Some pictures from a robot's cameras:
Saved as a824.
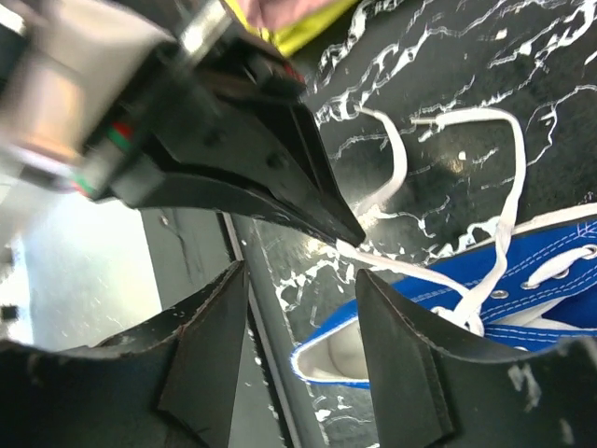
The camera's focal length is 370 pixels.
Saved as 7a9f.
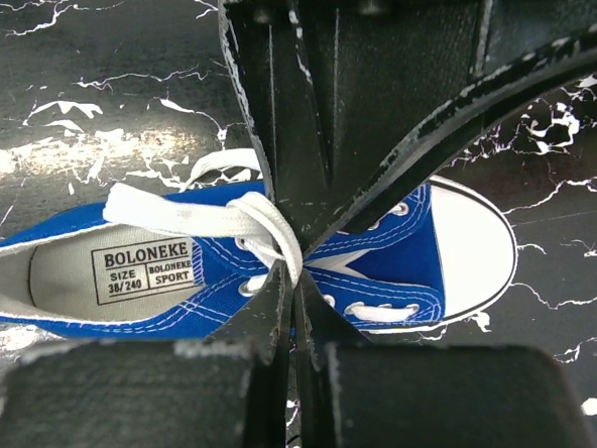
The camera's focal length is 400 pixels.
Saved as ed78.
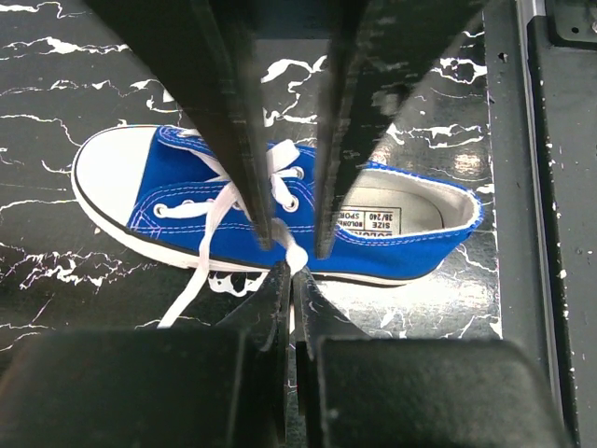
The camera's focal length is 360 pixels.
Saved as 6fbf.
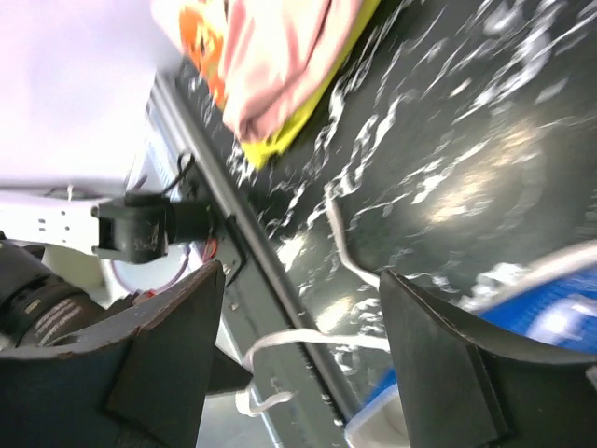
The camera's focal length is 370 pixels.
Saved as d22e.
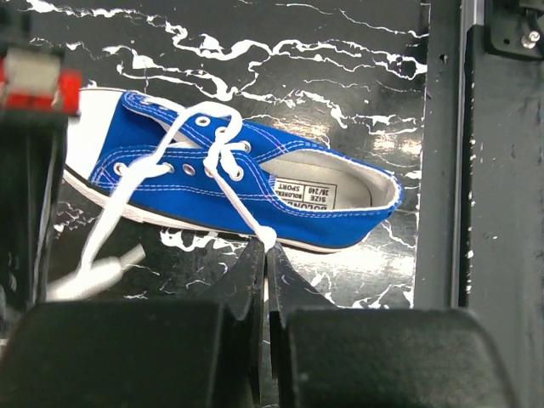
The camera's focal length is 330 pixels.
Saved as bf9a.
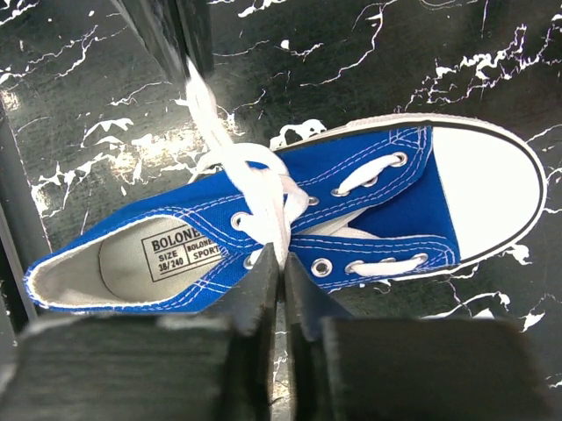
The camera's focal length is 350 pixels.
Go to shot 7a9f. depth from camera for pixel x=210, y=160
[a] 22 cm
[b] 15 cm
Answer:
[a] 22 cm
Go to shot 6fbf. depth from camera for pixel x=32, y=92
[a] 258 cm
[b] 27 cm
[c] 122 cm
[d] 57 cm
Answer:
[d] 57 cm
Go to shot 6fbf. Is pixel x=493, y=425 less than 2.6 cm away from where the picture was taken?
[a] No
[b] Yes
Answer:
[a] No
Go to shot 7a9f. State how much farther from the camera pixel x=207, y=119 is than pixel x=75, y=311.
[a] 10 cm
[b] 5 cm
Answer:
[b] 5 cm
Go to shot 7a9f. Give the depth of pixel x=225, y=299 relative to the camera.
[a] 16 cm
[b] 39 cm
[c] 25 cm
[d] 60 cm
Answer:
[a] 16 cm
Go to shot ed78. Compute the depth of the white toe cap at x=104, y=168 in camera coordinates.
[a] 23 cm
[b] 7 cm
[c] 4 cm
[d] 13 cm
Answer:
[a] 23 cm
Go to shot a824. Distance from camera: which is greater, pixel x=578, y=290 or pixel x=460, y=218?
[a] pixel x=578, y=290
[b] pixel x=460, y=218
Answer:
[b] pixel x=460, y=218
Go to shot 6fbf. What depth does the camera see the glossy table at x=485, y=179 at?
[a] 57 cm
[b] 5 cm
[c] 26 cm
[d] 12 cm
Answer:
[c] 26 cm
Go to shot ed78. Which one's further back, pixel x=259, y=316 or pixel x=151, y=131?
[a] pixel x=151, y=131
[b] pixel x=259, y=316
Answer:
[a] pixel x=151, y=131
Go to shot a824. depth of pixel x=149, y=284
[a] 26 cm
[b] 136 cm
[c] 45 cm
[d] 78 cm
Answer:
[c] 45 cm
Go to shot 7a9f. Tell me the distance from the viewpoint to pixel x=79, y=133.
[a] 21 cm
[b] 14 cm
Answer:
[a] 21 cm
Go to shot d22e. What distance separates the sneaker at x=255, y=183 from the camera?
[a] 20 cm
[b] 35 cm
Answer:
[a] 20 cm
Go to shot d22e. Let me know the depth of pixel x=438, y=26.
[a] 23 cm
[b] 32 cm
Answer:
[b] 32 cm
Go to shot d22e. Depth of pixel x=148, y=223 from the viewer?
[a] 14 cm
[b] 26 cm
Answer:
[b] 26 cm
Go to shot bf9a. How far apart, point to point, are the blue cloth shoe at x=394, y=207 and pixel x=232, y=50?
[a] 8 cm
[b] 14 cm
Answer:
[b] 14 cm
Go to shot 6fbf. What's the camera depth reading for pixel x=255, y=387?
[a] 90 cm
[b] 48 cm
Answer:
[b] 48 cm
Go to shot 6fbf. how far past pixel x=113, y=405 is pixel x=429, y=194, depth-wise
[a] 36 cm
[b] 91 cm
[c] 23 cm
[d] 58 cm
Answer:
[c] 23 cm
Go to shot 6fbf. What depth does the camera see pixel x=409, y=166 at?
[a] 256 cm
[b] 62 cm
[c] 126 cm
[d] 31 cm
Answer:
[d] 31 cm
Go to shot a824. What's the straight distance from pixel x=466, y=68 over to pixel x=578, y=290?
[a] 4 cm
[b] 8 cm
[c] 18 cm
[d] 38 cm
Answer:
[c] 18 cm
